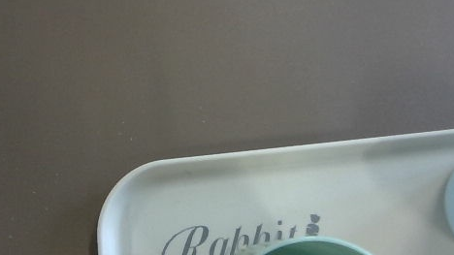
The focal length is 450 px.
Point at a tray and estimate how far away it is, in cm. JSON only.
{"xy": [178, 215], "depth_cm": 23.8}
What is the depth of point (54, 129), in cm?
24.2
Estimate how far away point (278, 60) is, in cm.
26.4
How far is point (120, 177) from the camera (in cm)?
24.0
